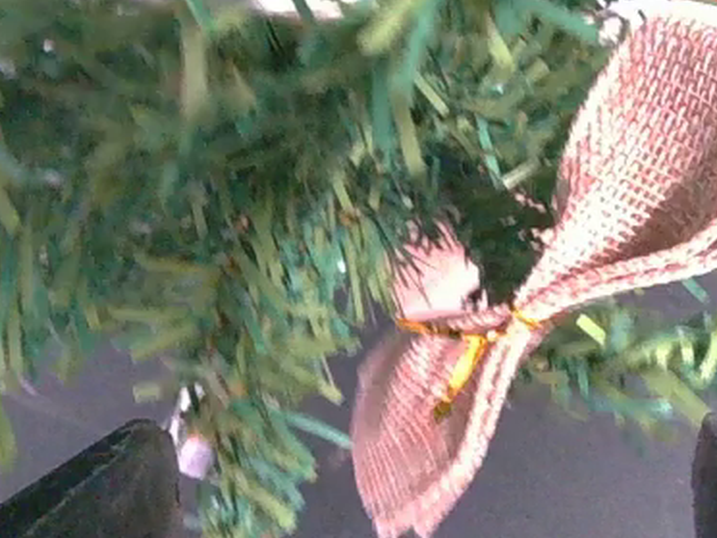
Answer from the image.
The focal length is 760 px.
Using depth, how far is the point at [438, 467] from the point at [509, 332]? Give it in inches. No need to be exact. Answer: About 1 inch
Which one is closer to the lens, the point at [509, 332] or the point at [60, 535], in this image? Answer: The point at [60, 535]
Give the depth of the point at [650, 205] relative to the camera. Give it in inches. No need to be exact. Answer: About 4 inches
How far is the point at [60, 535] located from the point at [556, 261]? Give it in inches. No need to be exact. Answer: About 3 inches
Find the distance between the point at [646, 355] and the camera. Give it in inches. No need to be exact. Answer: About 5 inches
